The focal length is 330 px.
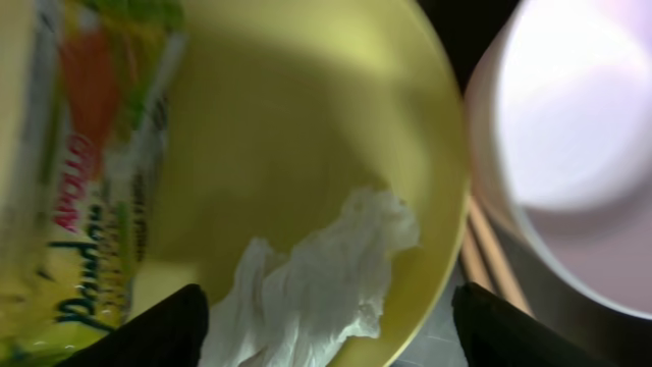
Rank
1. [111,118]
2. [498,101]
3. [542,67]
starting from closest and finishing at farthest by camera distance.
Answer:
1. [498,101]
2. [111,118]
3. [542,67]

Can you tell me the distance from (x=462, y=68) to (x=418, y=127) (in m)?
0.036

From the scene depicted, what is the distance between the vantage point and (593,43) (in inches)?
5.06

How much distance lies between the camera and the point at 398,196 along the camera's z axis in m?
0.131

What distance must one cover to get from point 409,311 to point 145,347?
0.280 feet

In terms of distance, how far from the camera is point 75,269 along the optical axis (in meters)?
0.109

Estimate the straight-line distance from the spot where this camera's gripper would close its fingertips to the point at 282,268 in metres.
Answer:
0.023

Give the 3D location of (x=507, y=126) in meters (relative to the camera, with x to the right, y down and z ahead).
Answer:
(0.074, -0.023, 0.135)

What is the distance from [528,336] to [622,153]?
126 mm

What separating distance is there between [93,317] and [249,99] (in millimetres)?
93

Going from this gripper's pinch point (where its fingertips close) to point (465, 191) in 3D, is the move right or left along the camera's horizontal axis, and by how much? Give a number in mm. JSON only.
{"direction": "right", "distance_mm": 49}

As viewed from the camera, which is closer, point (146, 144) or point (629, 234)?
point (146, 144)

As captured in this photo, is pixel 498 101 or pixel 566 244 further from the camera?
pixel 566 244

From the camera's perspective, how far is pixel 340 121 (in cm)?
13.2

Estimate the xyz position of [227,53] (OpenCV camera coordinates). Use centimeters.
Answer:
(-3.9, -5.0, 12.7)

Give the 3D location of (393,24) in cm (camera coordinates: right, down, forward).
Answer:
(2.3, -5.7, 11.8)

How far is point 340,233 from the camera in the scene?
12.1 cm

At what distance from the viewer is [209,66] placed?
12.7 cm

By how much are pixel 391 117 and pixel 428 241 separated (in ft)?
0.162

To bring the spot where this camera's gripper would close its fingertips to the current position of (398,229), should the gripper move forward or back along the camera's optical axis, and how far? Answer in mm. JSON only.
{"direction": "forward", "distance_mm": 32}

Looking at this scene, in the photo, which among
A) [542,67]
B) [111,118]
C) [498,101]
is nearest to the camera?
[498,101]

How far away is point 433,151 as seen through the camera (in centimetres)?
12.4

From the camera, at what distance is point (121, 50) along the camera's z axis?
0.113m

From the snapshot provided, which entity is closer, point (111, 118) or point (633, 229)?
point (111, 118)

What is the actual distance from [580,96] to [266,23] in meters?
0.132

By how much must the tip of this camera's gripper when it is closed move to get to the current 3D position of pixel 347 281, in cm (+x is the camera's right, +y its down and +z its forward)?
(0.8, 0.0, 2.0)

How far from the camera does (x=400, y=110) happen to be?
0.128 meters
